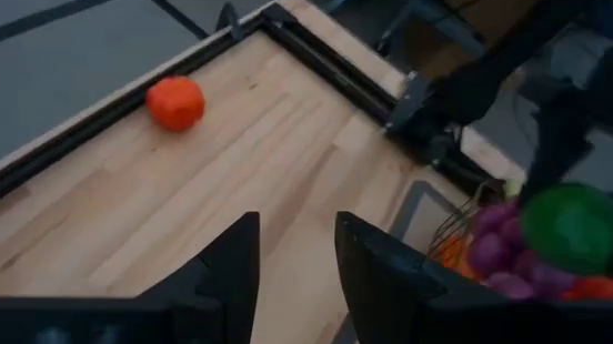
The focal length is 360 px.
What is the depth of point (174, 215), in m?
0.457
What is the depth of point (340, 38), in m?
0.775
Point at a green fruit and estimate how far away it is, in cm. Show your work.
Pixel: (571, 216)
Edge pixels: (571, 183), (571, 272)
Apparent span = 272 - 183 = 89 px
Real span: about 6.7 cm
Distance from the camera = focal length * real span / apparent span = 360 * 6.7 / 89 = 27.1 cm
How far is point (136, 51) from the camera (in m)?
1.661
